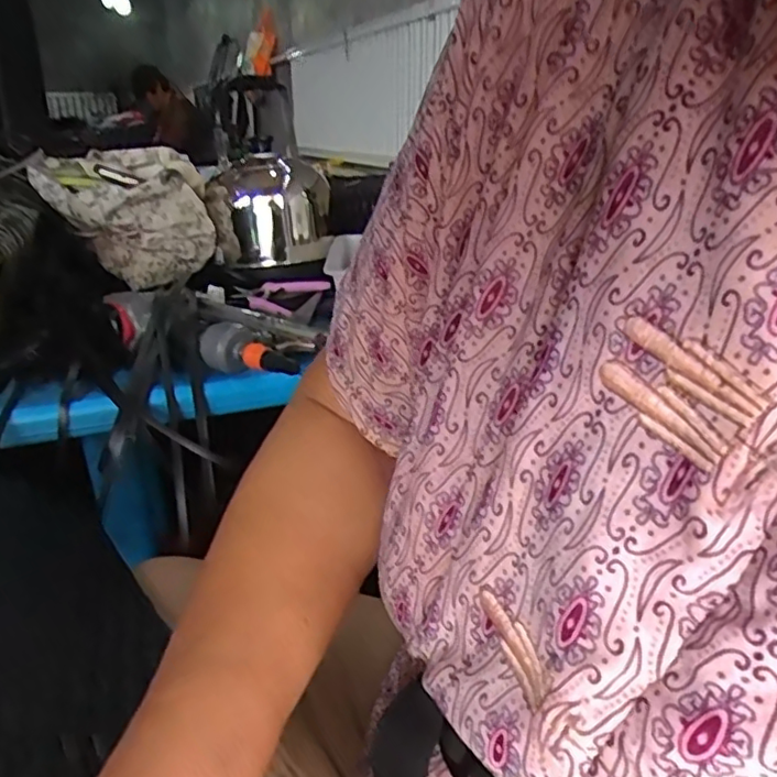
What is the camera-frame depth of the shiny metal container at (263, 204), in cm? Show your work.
Edge pixels: (210, 180), (327, 180)
Real size parallel to the image plane ~ 18.2 cm
Size in pixels = 327 - 210 = 117 px
Focal length ~ 660 px
Depth = focal length * real size / size in pixels = 660 * 18.2 / 117 = 102.7 cm
